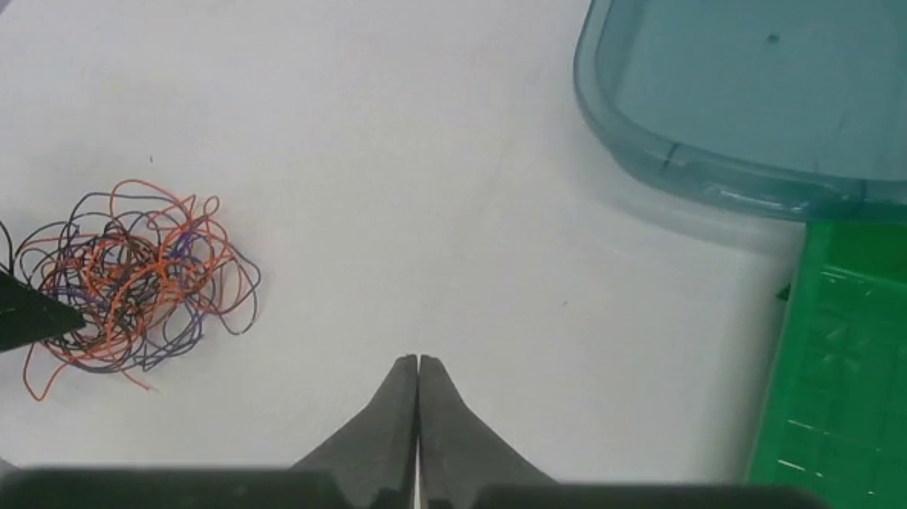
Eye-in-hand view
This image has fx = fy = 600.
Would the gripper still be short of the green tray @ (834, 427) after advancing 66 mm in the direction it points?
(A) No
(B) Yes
(B) Yes
